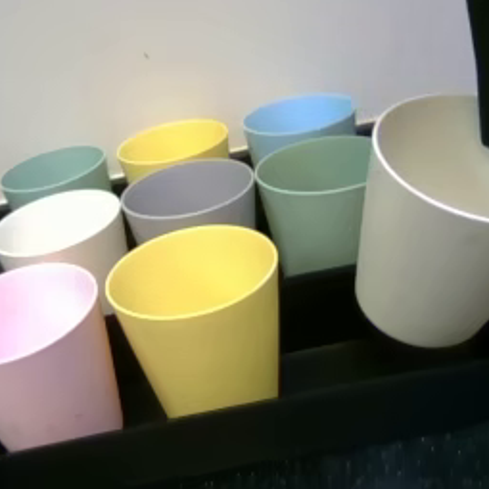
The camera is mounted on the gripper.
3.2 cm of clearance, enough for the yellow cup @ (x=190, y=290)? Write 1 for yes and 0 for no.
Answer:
0
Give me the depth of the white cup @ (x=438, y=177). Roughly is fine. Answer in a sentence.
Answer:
The white cup @ (x=438, y=177) has a depth from the camera of 24 cm.
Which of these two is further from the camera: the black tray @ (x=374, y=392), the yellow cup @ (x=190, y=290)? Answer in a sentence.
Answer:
In terms of distance to the camera, between the black tray @ (x=374, y=392) and the yellow cup @ (x=190, y=290) the larger belongs to the yellow cup.
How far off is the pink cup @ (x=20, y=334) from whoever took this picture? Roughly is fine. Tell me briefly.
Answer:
The pink cup @ (x=20, y=334) is at a depth of 30 cm.
